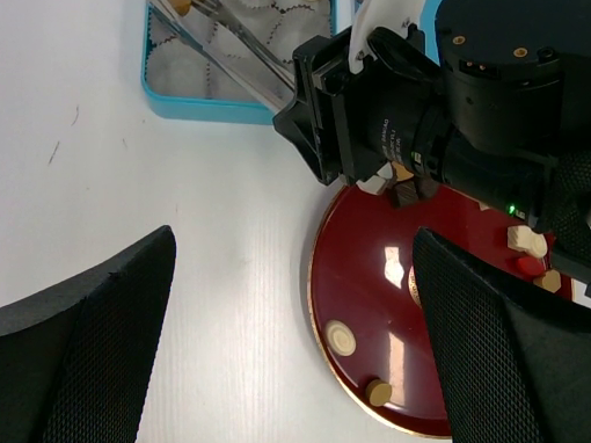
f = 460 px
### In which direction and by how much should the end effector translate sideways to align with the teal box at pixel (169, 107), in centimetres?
Should be 12.1cm to the left.

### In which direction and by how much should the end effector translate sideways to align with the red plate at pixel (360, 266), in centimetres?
Should be 6.4cm to the right.

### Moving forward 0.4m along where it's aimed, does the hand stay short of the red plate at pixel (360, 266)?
no

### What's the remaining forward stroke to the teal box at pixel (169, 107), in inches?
About 9.7in.

